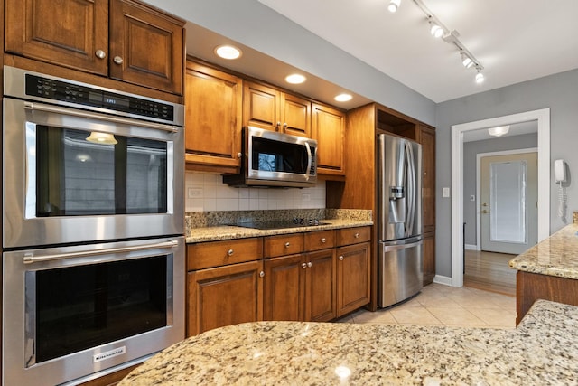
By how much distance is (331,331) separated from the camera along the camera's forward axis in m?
0.55

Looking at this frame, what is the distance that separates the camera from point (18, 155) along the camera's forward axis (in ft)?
3.61

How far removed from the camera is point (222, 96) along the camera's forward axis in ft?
6.63

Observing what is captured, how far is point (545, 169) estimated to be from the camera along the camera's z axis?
296 cm

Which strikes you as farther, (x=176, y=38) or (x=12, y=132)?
(x=176, y=38)

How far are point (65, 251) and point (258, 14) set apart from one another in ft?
5.77

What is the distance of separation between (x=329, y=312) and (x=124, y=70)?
223 centimetres

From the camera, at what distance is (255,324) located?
0.60 m

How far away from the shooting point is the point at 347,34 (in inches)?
87.6

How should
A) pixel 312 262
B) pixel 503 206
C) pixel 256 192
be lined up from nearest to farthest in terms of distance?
pixel 312 262 → pixel 256 192 → pixel 503 206

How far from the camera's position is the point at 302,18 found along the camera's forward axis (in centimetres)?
201

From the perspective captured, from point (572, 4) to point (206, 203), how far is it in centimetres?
300

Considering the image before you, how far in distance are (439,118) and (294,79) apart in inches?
101

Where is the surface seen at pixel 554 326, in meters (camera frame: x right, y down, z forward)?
(0.56, 0.28, 0.58)

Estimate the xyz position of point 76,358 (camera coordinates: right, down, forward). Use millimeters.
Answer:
(-946, 735, 1227)

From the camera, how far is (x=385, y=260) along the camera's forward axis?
111 inches

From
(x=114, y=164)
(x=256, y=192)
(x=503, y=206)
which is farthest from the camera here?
(x=503, y=206)

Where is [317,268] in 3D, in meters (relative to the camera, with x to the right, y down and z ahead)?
(0.23, 0.62, 2.26)

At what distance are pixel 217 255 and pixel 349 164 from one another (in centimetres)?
183

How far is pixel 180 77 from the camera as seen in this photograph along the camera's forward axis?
155 cm

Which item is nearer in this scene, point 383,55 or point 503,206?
point 383,55

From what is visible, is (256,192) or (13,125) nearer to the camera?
(13,125)

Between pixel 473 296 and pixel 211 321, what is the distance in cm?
315
